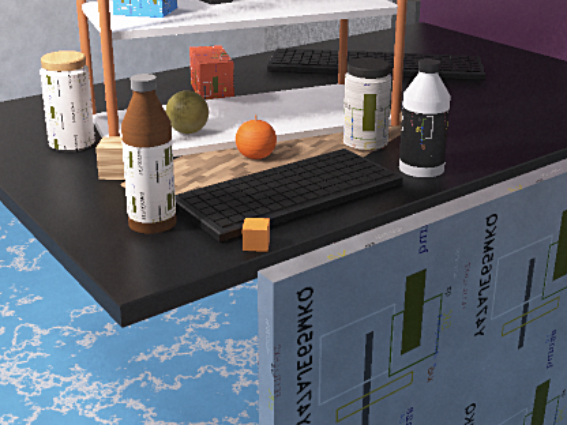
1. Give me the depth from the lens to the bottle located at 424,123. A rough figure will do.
1.2 meters.
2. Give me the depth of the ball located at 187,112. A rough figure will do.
1.3 meters.
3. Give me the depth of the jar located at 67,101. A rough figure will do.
1.2 meters.
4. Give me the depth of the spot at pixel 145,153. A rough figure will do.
1.0 meters.
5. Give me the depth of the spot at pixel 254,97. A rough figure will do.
1.5 meters.
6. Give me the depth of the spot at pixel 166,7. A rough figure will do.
1.2 meters.
